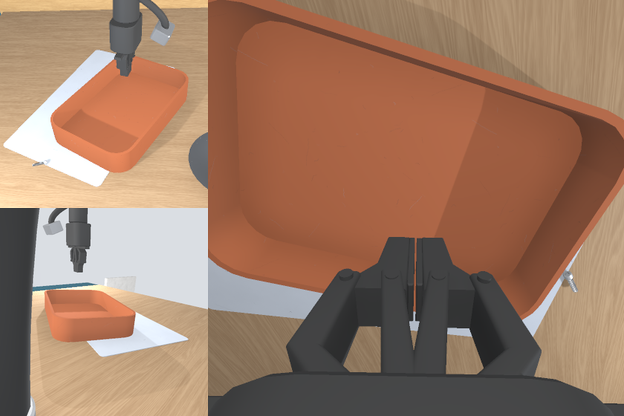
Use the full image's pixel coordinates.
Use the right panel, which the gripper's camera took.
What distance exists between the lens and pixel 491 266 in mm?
287

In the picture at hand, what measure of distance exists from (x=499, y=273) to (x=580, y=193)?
0.124 meters

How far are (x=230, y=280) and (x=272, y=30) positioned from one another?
0.889 ft

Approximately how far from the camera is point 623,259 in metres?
0.288

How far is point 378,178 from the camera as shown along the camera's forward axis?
0.240 m

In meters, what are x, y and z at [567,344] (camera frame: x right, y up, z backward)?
(0.213, -0.192, -0.354)

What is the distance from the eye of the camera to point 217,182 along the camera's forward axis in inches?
8.29

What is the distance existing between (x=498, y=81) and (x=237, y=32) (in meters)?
0.189

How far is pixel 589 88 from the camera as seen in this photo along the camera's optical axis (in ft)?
0.688

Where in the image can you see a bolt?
[570,281]

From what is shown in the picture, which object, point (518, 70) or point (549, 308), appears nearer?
point (518, 70)

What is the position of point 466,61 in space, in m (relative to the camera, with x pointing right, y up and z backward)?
(0.040, 0.117, -0.201)

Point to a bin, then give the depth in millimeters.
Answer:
(390, 156), 230 millimeters

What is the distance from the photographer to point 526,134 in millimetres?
222

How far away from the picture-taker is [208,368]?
37.8cm

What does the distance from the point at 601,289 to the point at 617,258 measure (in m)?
0.048

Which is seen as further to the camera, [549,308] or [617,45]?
[549,308]

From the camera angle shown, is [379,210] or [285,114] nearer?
[285,114]

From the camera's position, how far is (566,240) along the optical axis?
0.221 m
